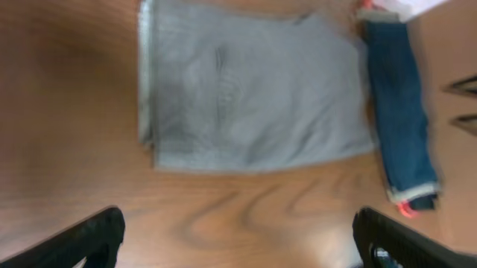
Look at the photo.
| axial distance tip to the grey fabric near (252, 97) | 32.8 cm |
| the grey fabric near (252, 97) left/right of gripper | Right |
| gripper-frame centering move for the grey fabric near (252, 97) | Right: 2.0 cm and down: 5.4 cm |
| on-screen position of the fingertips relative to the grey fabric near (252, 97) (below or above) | Below |
